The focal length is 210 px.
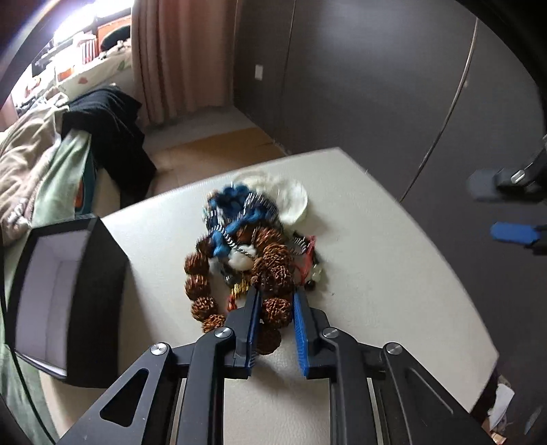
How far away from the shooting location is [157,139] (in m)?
1.061

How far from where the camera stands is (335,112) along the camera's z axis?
0.633 m

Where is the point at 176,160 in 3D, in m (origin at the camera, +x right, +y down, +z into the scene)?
(-0.506, -0.394, 0.939)

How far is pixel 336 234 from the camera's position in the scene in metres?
0.187

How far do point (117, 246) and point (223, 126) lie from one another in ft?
4.196

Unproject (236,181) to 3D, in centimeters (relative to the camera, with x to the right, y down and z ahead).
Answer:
(-4.1, -5.9, 21.4)

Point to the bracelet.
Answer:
(274, 274)

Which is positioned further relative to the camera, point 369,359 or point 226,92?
point 226,92

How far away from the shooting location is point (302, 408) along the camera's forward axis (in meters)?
0.104

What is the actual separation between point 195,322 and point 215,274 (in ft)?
0.134

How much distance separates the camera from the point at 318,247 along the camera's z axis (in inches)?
7.00

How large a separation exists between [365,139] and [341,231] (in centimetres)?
54.7

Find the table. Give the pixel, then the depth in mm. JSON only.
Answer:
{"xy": [393, 274], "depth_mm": 167}

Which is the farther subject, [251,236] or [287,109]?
[287,109]

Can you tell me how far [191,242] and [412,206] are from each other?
0.596 meters

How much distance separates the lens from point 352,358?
6.3cm

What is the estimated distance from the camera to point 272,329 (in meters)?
0.109

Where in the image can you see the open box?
(68, 301)

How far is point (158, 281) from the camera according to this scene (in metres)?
0.146

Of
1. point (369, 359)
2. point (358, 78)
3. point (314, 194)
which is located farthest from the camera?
point (358, 78)
